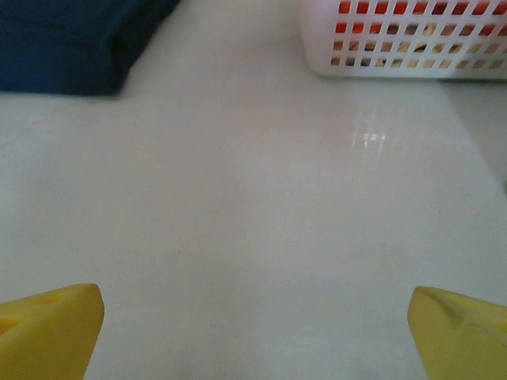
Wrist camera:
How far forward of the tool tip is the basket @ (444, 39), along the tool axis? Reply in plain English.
In the pointing direction, the distance still to close between the jaws and the basket is 5.5 inches.

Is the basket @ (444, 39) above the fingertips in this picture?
Yes.

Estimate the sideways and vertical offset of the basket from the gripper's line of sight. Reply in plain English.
The lateral and vertical move bringing the gripper in line with the basket is 4.5 inches right and 2.7 inches up.

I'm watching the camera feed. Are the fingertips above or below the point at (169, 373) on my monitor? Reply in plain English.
The fingertips appear above the point at (169, 373) in the frame.

